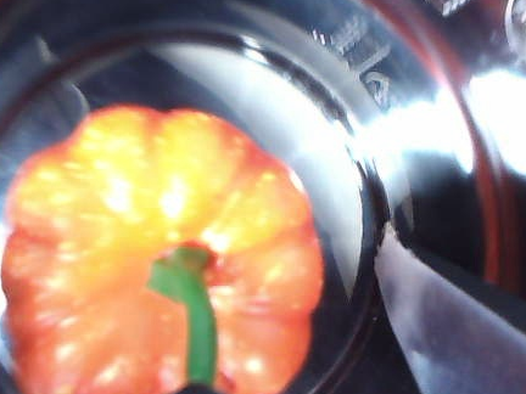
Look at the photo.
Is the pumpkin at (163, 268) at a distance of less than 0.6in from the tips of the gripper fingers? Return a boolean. False
